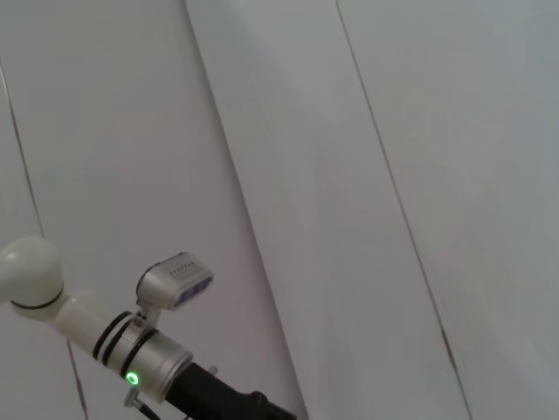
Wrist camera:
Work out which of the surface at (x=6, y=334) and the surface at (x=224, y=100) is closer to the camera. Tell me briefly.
The surface at (x=6, y=334) is closer to the camera.

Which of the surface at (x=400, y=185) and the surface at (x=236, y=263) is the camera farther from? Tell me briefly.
The surface at (x=236, y=263) is deeper.

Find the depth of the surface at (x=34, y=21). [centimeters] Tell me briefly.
Depth: 83.1 cm.

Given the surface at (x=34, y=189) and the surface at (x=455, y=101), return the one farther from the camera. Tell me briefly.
The surface at (x=34, y=189) is further away.

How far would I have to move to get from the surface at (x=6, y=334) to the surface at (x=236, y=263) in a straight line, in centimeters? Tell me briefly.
That's roughly 37.0 cm.

